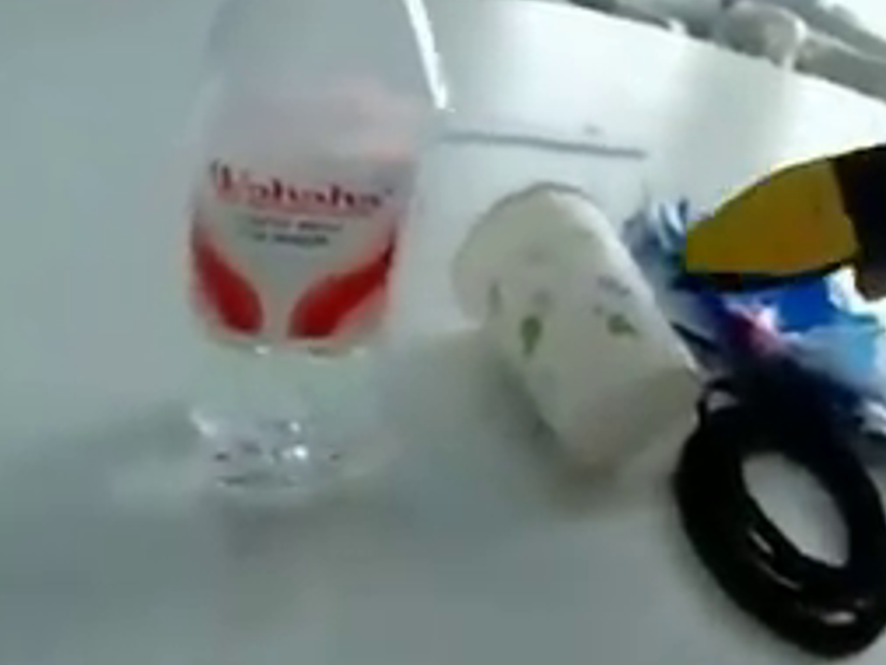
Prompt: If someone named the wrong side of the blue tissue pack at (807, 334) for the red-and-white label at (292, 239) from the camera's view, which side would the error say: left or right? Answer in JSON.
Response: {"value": "right"}

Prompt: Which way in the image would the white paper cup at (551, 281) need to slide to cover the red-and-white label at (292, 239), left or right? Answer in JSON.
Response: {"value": "left"}

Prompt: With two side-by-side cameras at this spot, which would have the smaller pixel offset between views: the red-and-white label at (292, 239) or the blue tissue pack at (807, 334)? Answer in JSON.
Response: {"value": "the blue tissue pack"}

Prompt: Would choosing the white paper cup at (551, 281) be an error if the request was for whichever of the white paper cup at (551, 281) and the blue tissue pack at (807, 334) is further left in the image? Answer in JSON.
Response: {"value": "no"}

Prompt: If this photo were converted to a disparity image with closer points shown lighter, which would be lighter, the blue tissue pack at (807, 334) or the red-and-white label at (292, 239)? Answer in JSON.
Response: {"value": "the red-and-white label"}

